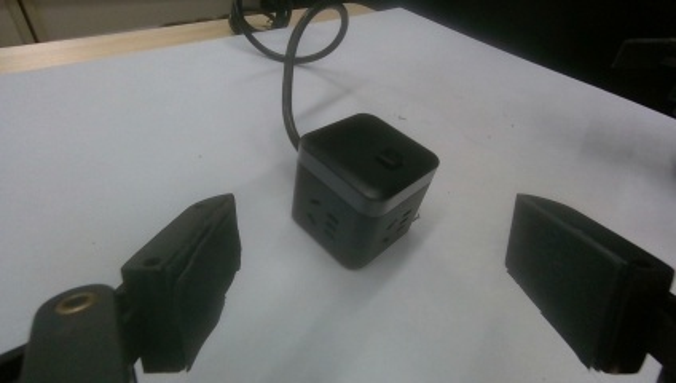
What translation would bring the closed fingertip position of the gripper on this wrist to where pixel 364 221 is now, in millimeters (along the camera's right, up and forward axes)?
(3, -7, 54)

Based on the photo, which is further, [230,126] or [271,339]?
[230,126]

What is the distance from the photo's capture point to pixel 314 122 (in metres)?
0.299

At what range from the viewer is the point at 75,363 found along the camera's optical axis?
0.046 meters

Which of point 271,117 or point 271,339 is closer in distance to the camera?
point 271,339

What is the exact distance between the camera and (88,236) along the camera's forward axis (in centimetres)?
18.2

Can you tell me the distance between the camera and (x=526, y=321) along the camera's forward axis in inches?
7.53

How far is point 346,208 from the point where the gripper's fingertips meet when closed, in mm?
57

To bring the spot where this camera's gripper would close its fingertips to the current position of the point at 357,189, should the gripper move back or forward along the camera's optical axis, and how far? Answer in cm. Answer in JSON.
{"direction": "forward", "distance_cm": 4.7}

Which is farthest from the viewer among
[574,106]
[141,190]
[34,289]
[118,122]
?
[574,106]

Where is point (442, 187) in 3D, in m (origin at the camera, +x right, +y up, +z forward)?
(0.080, 0.003, 0.265)

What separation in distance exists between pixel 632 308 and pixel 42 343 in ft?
0.324

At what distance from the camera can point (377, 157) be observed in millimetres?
179

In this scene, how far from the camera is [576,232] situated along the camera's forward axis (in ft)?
0.243

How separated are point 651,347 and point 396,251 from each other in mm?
147

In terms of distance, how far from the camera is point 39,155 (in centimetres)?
21.5

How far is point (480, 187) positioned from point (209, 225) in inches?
9.51

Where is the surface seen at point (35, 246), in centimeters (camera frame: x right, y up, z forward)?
(-15.3, -2.8, 17.3)

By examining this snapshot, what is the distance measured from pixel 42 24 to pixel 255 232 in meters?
1.483

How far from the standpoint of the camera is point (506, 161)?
0.307 m

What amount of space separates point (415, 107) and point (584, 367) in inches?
9.93

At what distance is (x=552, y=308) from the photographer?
0.080 m

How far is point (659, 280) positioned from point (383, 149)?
134 mm

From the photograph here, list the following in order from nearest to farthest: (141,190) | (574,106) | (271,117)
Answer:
(141,190), (271,117), (574,106)

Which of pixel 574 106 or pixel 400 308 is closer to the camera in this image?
pixel 400 308

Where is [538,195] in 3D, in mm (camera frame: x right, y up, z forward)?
(162, -3, 280)

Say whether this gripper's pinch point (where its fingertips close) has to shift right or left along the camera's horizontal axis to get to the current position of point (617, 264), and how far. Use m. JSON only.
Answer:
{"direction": "right", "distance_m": 0.043}
